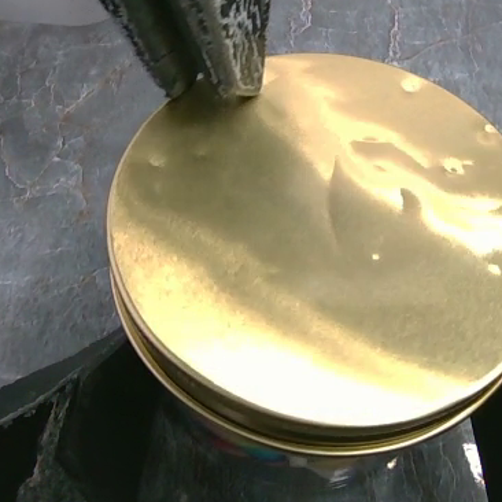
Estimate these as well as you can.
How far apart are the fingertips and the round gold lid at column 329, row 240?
The round gold lid at column 329, row 240 is 2.4 in away.
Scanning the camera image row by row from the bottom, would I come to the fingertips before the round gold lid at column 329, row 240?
Yes.
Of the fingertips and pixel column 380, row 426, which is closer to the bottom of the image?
Pixel column 380, row 426 is closer to the bottom edge than the fingertips.
